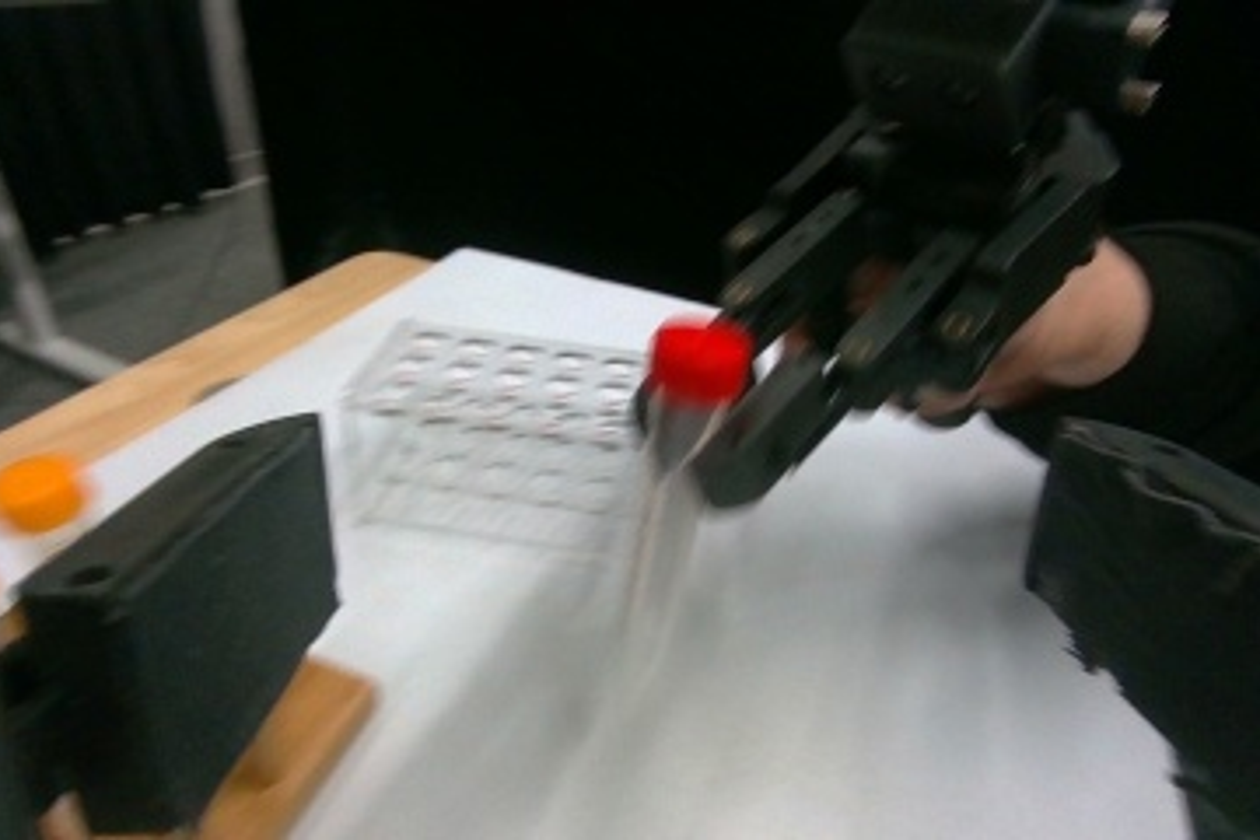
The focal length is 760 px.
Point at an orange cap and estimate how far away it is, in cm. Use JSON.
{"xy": [33, 484], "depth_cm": 18.6}
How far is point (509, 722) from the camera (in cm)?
28.2
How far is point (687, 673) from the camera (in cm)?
30.7
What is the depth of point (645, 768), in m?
0.271
